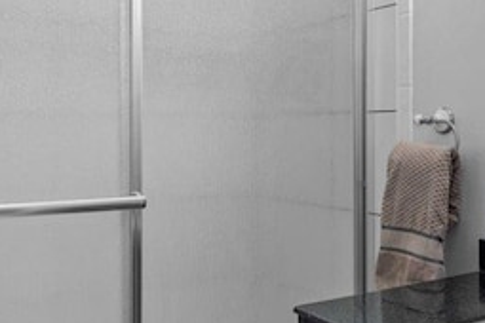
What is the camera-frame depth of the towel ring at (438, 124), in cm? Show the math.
Opposite edges: (413, 117), (460, 147)
True span parallel to the image plane ≈ 13.6 cm
Apparent span = √((460 − 413)² + (147 − 117)²) = 56 px
Focal length ≈ 660 px
Depth = focal length × true span ÷ apparent span = 660 × 13.6 ÷ 56 = 160.3 cm
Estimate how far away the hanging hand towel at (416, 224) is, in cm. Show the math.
Opposite edges: (426, 144), (412, 284)
True span parallel to the image plane ≈ 32.7 cm
Apparent span = √((426 − 412)² + (284 − 144)²) = 141 px
Depth = focal length × true span ÷ apparent span = 660 × 32.7 ÷ 141 = 153.1 cm
